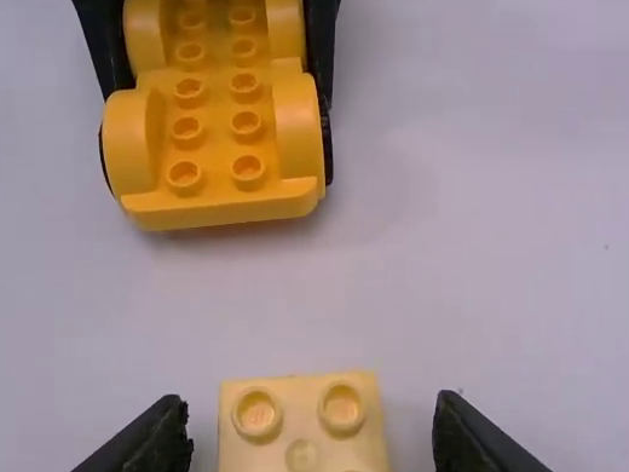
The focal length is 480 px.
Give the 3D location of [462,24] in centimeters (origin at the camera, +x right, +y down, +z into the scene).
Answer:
(6.2, -8.9, 20.1)

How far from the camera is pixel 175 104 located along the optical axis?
0.450 ft

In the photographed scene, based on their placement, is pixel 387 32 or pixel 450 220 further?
pixel 387 32

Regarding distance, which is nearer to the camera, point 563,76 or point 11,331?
point 11,331

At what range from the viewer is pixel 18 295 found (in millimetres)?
128

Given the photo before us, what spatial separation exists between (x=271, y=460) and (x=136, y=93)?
0.099 meters

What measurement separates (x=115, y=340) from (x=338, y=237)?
0.067 meters

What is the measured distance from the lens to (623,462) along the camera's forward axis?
10.4 centimetres

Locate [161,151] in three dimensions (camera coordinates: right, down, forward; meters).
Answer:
(-0.041, -0.023, 0.128)

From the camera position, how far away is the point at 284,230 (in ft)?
0.461

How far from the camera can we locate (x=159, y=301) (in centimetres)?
12.7

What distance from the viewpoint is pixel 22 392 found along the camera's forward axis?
0.370ft

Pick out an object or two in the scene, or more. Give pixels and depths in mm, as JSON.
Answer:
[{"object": "small pale yellow block", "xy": [303, 456], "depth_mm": 85}]

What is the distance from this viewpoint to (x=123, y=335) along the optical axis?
12.2cm

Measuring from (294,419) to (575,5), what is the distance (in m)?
0.215

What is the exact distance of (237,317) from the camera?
0.409 ft

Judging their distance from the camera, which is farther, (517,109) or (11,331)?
(517,109)
